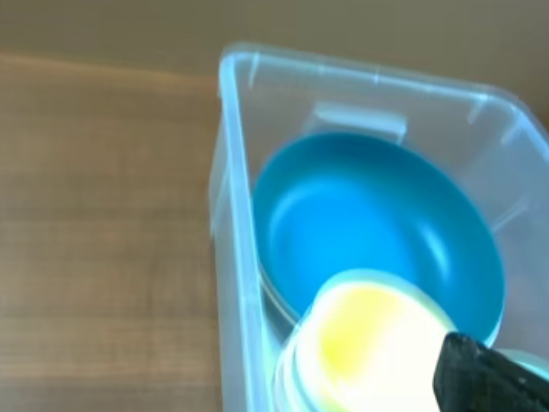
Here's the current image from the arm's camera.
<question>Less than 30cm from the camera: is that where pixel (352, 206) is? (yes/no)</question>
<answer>No</answer>
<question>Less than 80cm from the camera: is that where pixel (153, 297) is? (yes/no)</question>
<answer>Yes</answer>
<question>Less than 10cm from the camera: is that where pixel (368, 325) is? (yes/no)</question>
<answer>No</answer>
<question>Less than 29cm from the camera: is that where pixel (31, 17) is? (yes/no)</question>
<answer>No</answer>
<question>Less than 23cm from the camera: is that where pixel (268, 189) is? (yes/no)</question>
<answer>No</answer>
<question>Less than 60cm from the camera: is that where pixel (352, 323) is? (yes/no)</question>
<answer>Yes</answer>
